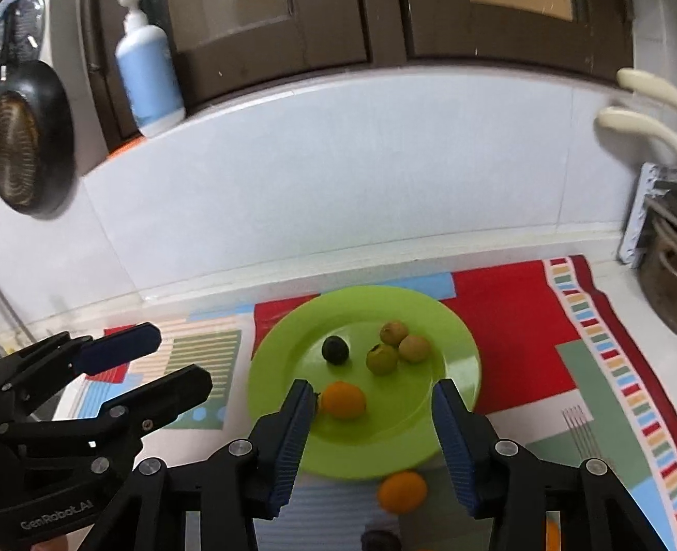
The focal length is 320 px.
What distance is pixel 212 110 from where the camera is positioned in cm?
29.5

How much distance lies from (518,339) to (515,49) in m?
0.345

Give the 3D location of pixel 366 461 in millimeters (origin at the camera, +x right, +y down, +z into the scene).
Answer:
(18, 140, 211)

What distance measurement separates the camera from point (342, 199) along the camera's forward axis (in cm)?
33.3

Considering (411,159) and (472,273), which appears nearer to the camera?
(411,159)

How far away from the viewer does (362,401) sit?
246 mm

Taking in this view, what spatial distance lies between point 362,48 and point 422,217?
209 mm

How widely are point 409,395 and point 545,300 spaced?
20.2cm

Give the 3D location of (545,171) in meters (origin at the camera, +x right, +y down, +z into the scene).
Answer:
(0.235, -0.127, 0.299)

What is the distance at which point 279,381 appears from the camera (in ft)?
0.965

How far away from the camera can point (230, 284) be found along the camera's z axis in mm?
390

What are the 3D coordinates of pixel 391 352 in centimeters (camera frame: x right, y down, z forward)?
(4.7, 6.9, 27.7)

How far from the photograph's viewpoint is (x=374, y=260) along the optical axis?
0.366 m

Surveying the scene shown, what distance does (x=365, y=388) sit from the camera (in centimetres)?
27.8

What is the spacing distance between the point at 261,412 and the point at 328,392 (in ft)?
0.219

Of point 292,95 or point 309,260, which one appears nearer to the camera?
point 292,95

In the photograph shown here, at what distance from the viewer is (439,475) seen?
20.2 centimetres

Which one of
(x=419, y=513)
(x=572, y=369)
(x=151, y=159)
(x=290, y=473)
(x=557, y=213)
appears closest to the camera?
(x=290, y=473)

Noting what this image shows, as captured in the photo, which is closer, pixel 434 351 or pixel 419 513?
pixel 419 513

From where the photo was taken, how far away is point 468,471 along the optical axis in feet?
0.218

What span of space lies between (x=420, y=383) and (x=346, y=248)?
17.4 centimetres

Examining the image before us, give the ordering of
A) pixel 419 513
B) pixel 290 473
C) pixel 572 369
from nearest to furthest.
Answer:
pixel 290 473
pixel 419 513
pixel 572 369

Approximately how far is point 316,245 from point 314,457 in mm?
228
